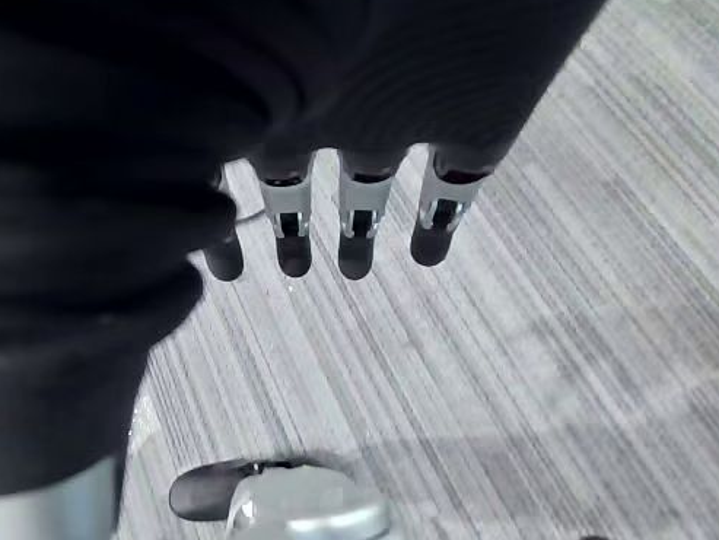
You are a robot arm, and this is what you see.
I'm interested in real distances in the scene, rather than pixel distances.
The spot at pixel (161, 419) and the spot at pixel (655, 485) are 607 mm apart.
The spot at pixel (483, 148) and the spot at pixel (53, 492) are 114 mm apart.
The spot at pixel (652, 177) and the spot at pixel (604, 434) are 333 mm apart.
